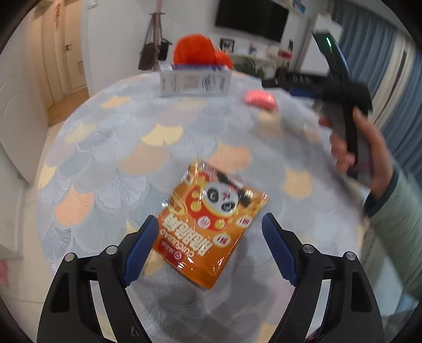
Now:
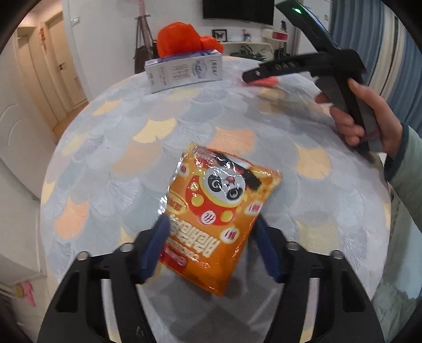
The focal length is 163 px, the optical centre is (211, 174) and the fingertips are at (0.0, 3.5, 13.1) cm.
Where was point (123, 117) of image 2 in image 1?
[131, 115]
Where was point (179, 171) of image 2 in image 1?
[185, 179]
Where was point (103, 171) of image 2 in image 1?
[110, 166]
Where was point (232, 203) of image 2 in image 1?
[225, 214]
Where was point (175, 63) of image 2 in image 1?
[188, 73]
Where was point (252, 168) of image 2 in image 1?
[244, 189]
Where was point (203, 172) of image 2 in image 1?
[204, 184]
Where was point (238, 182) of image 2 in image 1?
[232, 197]
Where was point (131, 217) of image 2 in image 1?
[137, 212]
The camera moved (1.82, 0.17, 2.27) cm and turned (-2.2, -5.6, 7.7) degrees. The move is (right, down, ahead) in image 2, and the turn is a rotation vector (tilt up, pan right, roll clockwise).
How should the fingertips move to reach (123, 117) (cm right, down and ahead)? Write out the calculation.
Match in image 1: (131, 115)
Lens distortion: too large to triangulate
Depth: about 20.6 cm
Right of the camera: about -13.2 cm
Down from the camera: about -8.5 cm
From the fingertips = (right, down, depth) - fingertips = (-13.2, -8.5, 20.6) - (0.0, 3.5, 13.1) = (-13.2, -12.0, 7.5) cm
Between the fingers? no
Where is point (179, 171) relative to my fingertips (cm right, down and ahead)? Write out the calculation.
Match in image 1: (185, 179)
Lens distortion: small
Corrected for the turn = (185, 179) rotated by (2.2, 5.6, -7.7) degrees = (202, 175)
Disparity in x = 202 - 179 = 23 px
Pixels from centre = 202 - 211 = -9 px
Depth = (focal length * move right - pixels from centre * move ahead) / disparity = (163 * 1.82 - (-9) * 2.27) / 23 = (296.66 - (-20.43)) / 23 = 317.09 / 23 = 13.8 cm
Right of the camera = (x - centre x) * depth / focal length = (179 - 211) * 13.8 / 163 = -2.7 cm
Down from the camera = (y - centre y) * depth / focal length = (171 - 174) * 13.8 / 163 = -0.3 cm
From the fingertips = (right, down, depth) - fingertips = (-2.7, -0.3, 13.8) - (0.0, 3.5, 13.1) = (-2.7, -3.8, 0.7) cm
Between the fingers? no
